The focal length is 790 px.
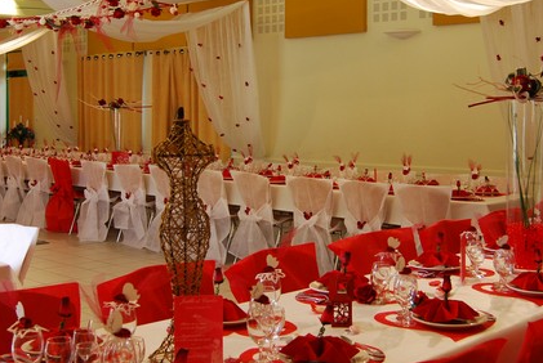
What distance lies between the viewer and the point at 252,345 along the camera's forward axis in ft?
8.94

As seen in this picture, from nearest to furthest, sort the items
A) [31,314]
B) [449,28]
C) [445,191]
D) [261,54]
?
[31,314] < [445,191] < [449,28] < [261,54]

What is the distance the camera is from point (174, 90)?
474 inches

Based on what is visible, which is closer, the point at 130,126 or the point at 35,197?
the point at 35,197

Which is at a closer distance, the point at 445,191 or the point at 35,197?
the point at 445,191

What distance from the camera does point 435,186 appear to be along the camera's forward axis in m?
6.76

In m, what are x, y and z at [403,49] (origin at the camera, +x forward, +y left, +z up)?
(9.02, -1.51, 1.52)

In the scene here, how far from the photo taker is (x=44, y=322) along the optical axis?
299cm

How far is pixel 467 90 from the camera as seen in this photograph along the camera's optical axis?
26.1 feet

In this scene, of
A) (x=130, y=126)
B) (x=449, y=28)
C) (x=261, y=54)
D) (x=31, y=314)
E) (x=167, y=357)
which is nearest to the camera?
(x=167, y=357)

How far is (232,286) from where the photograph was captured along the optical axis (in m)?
3.54

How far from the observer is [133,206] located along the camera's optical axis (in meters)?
8.64

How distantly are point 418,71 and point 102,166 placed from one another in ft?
12.2

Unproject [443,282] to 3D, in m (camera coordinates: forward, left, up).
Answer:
(3.37, -0.72, -0.43)

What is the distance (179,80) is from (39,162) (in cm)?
295

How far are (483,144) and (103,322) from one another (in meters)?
6.58

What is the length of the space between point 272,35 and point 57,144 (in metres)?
4.89

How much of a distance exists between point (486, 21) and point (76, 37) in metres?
7.09

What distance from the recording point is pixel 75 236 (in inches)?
371

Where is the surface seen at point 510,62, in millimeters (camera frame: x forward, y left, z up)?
(7510, -2281, 1143)

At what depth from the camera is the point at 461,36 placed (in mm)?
8467

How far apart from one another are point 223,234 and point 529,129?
348cm

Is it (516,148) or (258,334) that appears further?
(516,148)
